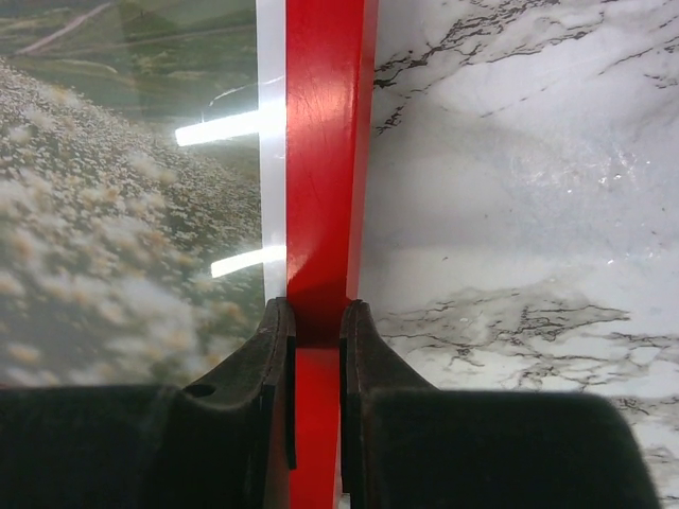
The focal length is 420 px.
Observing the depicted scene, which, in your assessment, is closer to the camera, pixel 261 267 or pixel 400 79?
pixel 400 79

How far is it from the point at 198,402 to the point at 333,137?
3.60 inches

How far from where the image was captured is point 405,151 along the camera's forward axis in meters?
0.155

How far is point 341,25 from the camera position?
0.103m

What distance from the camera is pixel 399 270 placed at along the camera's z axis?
0.590ft

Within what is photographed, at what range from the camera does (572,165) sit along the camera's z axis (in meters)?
0.142

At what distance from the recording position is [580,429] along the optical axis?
3.3 cm

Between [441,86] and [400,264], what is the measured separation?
7.2 centimetres

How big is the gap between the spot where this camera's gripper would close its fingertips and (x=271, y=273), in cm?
4.4

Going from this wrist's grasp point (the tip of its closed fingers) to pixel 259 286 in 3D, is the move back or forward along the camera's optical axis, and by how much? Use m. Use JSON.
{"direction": "forward", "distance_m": 0.037}

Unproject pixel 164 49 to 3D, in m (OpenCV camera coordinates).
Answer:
(-0.065, -0.076, 0.152)

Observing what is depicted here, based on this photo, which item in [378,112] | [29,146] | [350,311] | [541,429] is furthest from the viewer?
[29,146]

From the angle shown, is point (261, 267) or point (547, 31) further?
point (261, 267)

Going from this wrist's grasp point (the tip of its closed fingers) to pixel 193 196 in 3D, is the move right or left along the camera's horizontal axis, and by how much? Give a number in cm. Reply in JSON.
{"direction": "left", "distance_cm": 5.6}

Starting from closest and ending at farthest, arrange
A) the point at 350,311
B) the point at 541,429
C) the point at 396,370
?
the point at 541,429 < the point at 396,370 < the point at 350,311

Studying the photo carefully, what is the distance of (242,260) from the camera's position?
0.182 meters

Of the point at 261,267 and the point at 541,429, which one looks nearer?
the point at 541,429

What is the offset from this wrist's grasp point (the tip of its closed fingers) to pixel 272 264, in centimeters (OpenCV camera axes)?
(-2.4, -1.6, 3.2)

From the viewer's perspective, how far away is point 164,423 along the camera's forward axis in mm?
32

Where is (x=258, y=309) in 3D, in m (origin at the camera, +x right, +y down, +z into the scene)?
(-0.038, 0.024, 0.191)

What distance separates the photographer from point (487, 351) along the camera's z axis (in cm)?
18.8

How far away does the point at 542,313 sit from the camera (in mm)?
172

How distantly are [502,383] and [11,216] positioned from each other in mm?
246

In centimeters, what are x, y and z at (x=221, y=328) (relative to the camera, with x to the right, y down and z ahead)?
(-5.8, 3.4, 19.7)

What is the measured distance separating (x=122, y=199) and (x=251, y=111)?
73mm

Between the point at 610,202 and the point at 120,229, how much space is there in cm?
19.9

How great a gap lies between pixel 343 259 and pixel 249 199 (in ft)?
0.209
